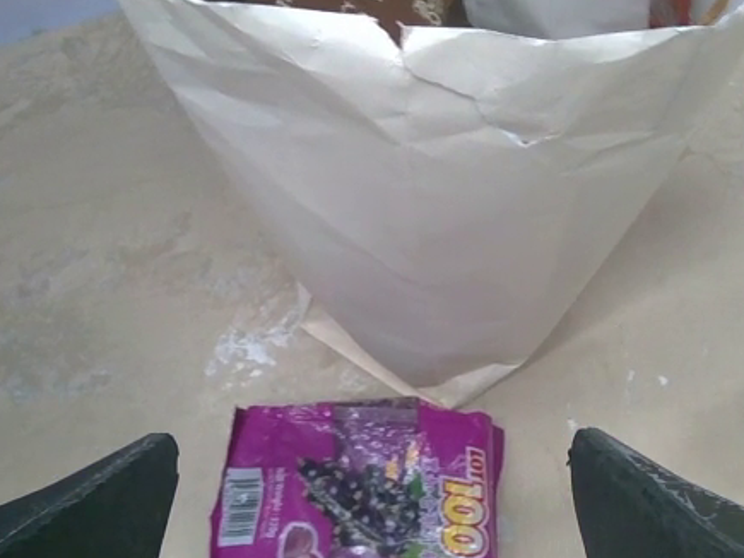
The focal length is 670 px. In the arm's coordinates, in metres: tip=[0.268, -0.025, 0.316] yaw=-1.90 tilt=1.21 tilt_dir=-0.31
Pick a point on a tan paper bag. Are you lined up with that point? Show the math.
Tan paper bag: pixel (435, 207)
Spot straight below the gripper: (409, 538)
Error right in the image ≈ 0.016 m
Error up in the image ≈ 0.113 m
Image right, in the arm's axes = (cos(yaw), sin(yaw)) = (cos(-1.90), sin(-1.90)) = (-0.323, -0.946)
Image up, in the arm's axes = (-sin(yaw), cos(yaw)) = (0.946, -0.323)
Move = error right × image right + error up × image up = 0.016 × (-0.323, -0.946) + 0.113 × (0.946, -0.323) = (0.102, -0.052) m
Target = tip + move = (0.268, -0.025) + (0.102, -0.052) = (0.370, -0.077) m
Distance to move = √(0.102² + (-0.052)²) = 0.114 m
Lined up (within 0.02 m)? 0.114 ≥ 0.02, so no
